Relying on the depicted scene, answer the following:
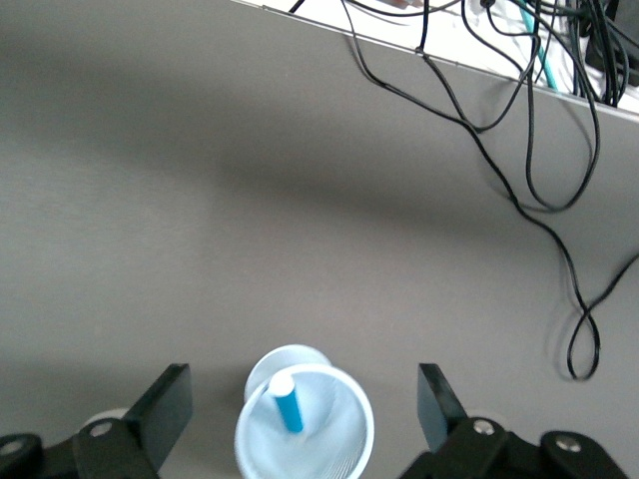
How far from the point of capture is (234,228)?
357 millimetres

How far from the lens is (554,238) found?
1.361 ft

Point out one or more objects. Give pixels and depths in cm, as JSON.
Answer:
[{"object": "light blue cup", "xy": [339, 443], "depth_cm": 29.3}, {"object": "blue marker", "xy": [288, 407], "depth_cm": 24.5}]

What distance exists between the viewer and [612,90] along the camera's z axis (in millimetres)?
455

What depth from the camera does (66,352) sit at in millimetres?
317

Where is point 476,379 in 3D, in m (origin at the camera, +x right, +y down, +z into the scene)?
(0.152, 0.136, 0.376)

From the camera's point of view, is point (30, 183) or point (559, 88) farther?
point (559, 88)

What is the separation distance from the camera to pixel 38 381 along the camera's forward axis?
12.20 inches

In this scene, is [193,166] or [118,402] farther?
[193,166]

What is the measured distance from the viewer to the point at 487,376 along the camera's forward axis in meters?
0.379

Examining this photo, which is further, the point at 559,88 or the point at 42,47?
the point at 559,88

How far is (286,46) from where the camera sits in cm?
39.7

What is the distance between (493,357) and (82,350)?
377 mm

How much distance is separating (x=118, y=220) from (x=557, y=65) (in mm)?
512

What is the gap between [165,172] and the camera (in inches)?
13.95

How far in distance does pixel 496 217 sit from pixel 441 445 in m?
0.358

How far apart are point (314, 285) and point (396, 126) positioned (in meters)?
0.188

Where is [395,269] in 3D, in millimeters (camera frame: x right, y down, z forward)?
(72, 28, 379)
